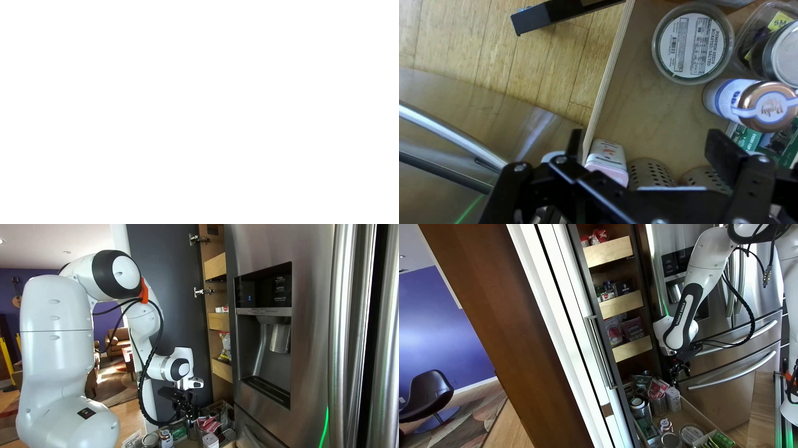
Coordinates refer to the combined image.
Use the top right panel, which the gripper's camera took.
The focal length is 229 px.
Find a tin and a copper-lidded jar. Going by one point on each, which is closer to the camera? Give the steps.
Tin: at (692, 45), depth: about 34.4 cm
Copper-lidded jar: at (768, 105), depth: about 29.4 cm
Compare the depths: 29.4 < 34.4
Answer: copper-lidded jar
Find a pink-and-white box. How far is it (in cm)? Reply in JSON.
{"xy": [607, 160], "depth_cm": 34.4}
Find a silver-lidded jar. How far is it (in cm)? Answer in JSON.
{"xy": [785, 54], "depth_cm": 28.4}
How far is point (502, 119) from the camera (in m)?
0.741
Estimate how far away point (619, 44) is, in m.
0.327
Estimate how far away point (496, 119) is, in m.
0.727
